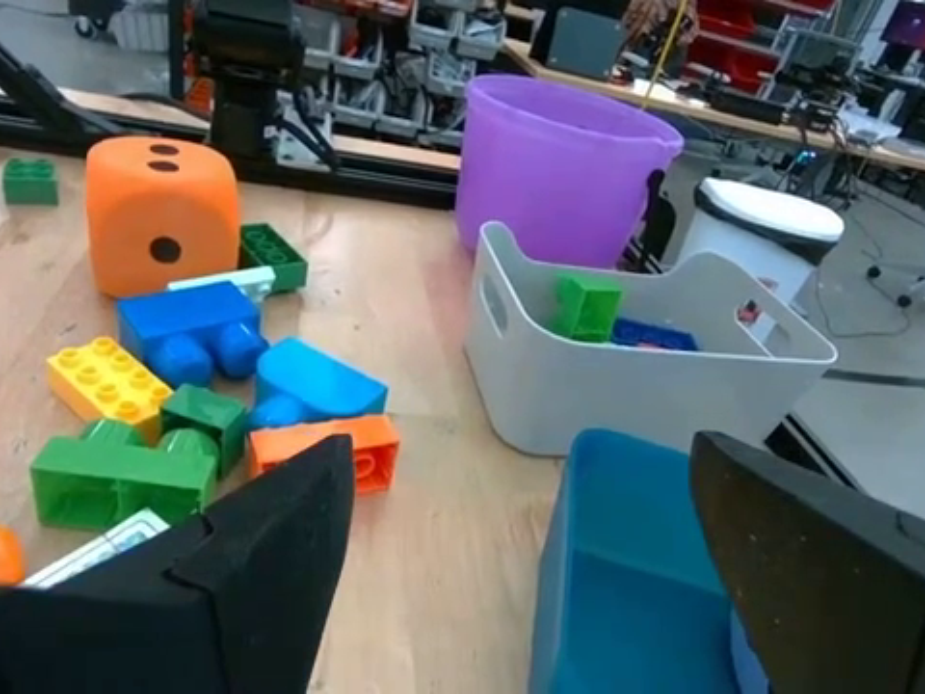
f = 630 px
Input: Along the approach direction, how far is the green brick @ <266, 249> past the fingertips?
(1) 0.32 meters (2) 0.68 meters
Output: 1
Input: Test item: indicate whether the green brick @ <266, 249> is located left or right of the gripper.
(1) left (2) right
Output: 1
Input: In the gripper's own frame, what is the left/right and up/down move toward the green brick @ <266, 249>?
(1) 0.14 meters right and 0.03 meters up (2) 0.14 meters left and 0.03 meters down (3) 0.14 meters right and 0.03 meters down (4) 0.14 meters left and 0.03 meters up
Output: 2
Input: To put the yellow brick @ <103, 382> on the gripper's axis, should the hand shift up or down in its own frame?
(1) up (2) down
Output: 2
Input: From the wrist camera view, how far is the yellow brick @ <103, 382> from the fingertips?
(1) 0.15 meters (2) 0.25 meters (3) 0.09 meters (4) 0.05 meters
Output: 2
